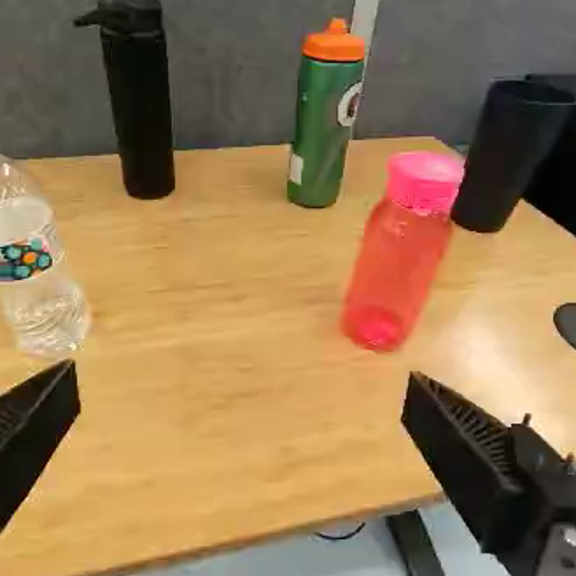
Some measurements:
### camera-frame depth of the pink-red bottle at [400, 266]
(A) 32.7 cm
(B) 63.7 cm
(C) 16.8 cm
A

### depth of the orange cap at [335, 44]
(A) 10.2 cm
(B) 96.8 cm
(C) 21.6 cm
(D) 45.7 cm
D

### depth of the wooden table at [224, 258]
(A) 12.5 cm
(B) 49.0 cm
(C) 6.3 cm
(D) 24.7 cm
B

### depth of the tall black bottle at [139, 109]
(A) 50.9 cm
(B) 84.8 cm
A

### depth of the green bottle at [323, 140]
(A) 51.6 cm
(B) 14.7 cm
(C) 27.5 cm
A

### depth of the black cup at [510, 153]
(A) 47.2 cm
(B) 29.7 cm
A

